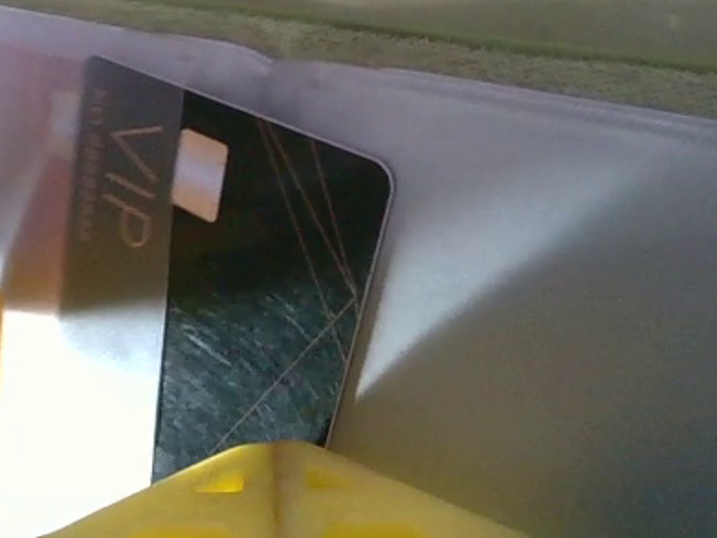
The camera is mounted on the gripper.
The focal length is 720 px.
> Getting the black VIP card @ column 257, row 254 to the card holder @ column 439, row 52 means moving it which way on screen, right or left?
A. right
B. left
A
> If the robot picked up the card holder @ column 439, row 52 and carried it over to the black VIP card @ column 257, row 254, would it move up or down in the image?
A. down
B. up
A
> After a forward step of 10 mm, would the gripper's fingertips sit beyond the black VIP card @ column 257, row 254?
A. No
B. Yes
A
